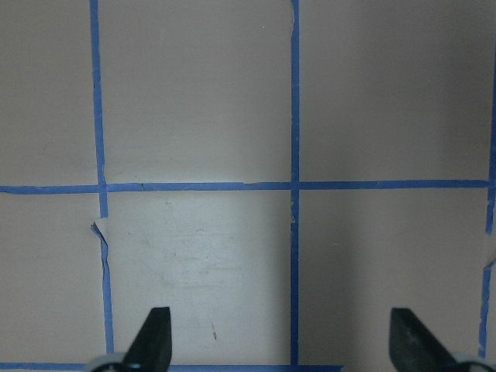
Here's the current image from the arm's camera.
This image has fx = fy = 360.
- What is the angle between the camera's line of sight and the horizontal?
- about 85°
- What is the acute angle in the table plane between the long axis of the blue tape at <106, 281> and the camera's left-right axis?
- about 85°
